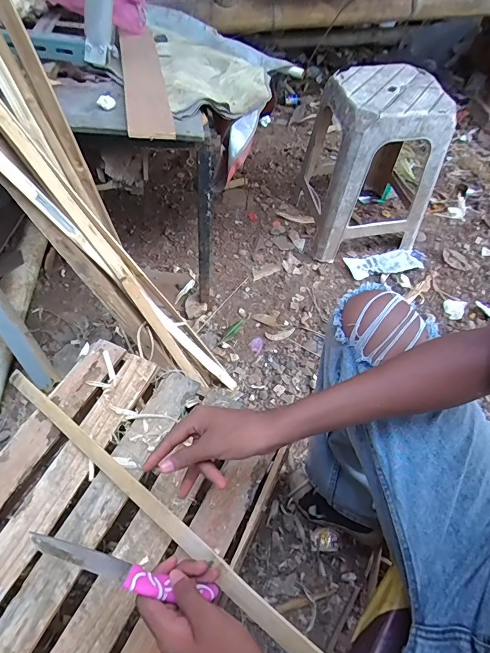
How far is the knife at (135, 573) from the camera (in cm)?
33.4
